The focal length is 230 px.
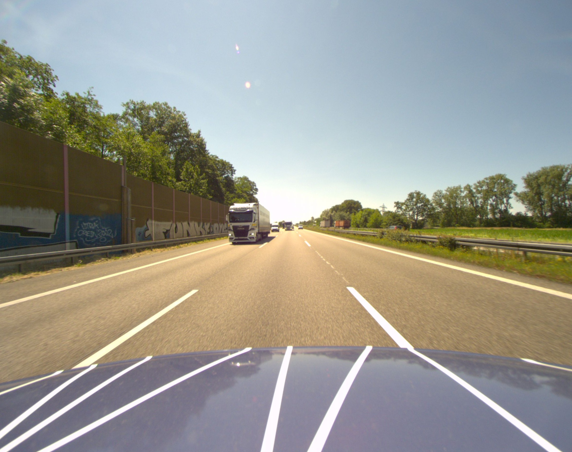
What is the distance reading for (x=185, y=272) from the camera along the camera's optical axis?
8.88 meters

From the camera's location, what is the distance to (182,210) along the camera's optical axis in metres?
28.2

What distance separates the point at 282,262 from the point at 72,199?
38.3ft

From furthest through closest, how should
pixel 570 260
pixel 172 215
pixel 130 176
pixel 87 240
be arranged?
1. pixel 172 215
2. pixel 130 176
3. pixel 87 240
4. pixel 570 260

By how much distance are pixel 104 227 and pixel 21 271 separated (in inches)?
194

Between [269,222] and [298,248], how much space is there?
19466mm

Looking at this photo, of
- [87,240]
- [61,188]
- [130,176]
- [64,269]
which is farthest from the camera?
[130,176]

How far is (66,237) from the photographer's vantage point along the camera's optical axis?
39.9 feet

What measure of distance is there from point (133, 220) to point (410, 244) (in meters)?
18.9

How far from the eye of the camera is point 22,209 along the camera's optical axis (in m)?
10.2

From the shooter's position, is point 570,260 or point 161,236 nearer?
point 570,260

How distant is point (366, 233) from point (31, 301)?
2362 cm

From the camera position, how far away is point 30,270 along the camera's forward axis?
33.9 feet

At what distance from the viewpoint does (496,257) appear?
353 inches

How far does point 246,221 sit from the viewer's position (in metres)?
21.7

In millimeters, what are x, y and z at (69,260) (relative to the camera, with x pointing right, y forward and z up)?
(-11141, 12302, -1816)

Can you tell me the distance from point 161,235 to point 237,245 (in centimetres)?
859

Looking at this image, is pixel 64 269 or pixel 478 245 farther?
pixel 64 269

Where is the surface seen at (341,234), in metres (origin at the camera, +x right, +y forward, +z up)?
(7.77, 32.32, -1.23)

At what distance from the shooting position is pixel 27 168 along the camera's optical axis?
10484 millimetres

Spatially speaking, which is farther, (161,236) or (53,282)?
(161,236)

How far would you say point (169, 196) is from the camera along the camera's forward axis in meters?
25.3

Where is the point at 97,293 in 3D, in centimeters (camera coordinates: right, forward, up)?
(-515, 649, -183)
